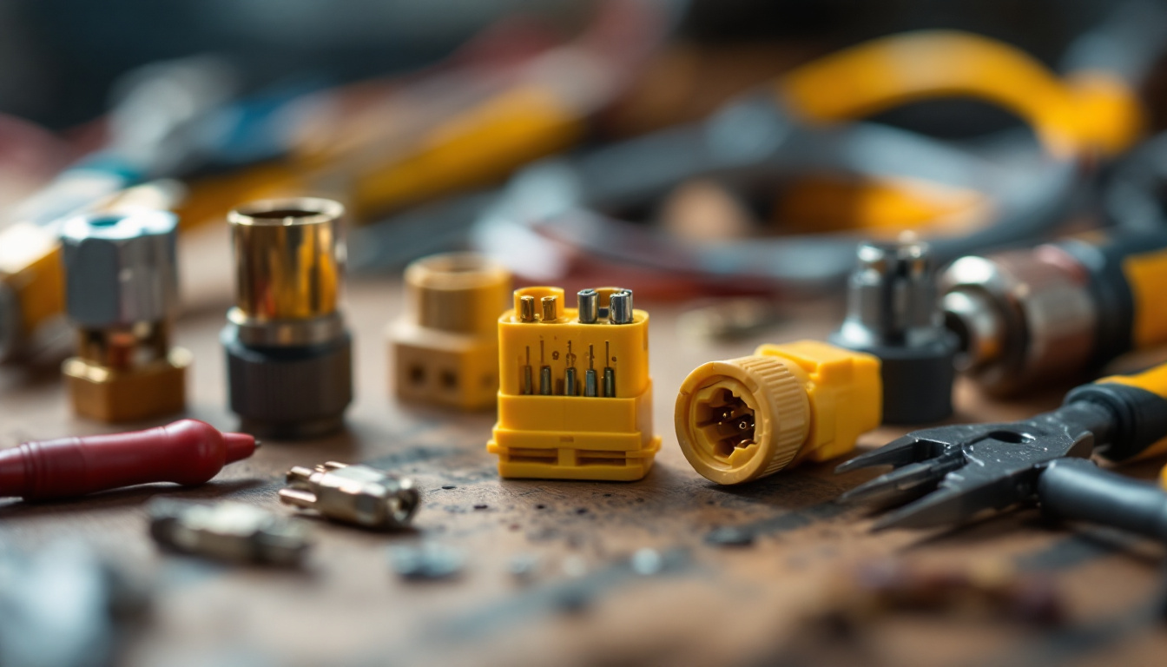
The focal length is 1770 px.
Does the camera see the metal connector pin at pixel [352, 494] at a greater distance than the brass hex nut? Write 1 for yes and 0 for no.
0
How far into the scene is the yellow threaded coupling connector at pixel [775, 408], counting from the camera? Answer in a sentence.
The camera's distance to the yellow threaded coupling connector at pixel [775, 408] comes out to 23.3 centimeters.
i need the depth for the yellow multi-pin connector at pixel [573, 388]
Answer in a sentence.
The yellow multi-pin connector at pixel [573, 388] appears at a camera distance of 24.2 centimeters.
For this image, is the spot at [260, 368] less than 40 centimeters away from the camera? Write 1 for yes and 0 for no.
1
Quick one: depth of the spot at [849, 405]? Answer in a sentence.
In camera coordinates, the spot at [849, 405] has a depth of 24.8 centimeters.
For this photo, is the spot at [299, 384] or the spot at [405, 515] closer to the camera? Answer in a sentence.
Depth-wise, of the spot at [299, 384] and the spot at [405, 515], the nearer is the spot at [405, 515].
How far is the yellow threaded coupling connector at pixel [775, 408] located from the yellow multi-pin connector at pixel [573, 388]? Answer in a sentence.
The distance separating the yellow threaded coupling connector at pixel [775, 408] and the yellow multi-pin connector at pixel [573, 388] is roughly 2.8 centimeters.
